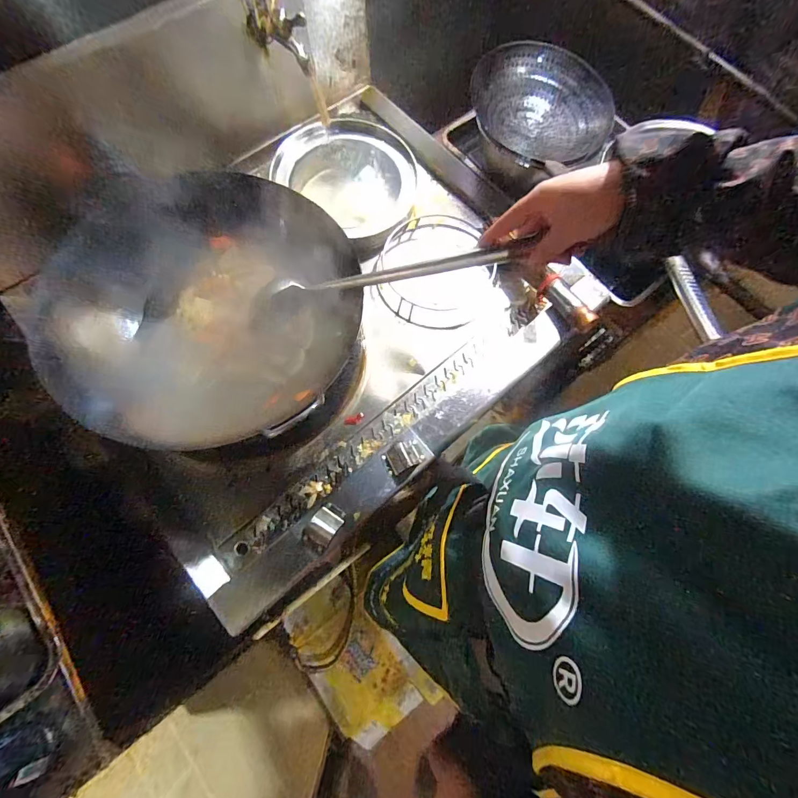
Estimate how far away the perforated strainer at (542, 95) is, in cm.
86.1
